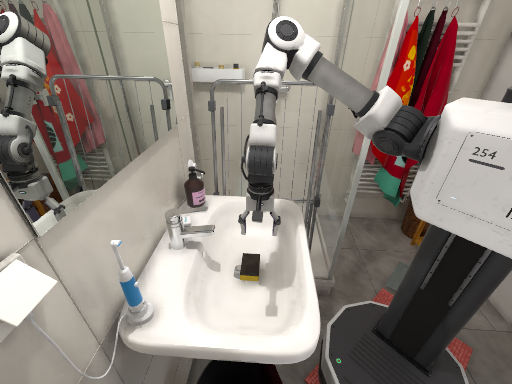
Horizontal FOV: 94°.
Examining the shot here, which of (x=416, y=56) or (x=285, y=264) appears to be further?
(x=416, y=56)

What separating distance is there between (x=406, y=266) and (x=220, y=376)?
1.489m

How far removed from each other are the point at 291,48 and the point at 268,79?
9.6 cm

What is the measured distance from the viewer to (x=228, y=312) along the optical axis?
670 mm

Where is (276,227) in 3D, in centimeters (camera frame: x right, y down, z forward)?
(5.6, 9.8, 66.1)

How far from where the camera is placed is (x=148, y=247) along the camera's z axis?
69.6 centimetres

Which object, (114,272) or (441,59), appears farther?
(441,59)

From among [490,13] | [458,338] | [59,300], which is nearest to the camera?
[59,300]

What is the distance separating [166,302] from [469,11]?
219.6 centimetres

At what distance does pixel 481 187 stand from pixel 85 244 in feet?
2.595

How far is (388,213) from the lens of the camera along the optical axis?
7.324ft

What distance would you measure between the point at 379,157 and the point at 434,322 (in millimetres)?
1089

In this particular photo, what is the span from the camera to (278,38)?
56.8 cm

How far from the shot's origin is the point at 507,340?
1.333 m

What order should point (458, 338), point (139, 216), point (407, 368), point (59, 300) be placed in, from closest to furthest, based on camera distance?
point (59, 300) → point (139, 216) → point (407, 368) → point (458, 338)

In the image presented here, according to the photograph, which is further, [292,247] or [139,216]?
[292,247]

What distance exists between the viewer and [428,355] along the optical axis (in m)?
0.940

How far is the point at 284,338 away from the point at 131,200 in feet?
1.572

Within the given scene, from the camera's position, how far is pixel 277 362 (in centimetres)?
50.3

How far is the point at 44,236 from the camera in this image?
1.195 ft

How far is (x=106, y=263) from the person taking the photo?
51.2 cm

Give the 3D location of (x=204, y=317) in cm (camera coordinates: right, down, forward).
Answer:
(-13.6, 33.1, 63.3)

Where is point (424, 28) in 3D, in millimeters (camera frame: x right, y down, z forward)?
(987, -957, 1404)
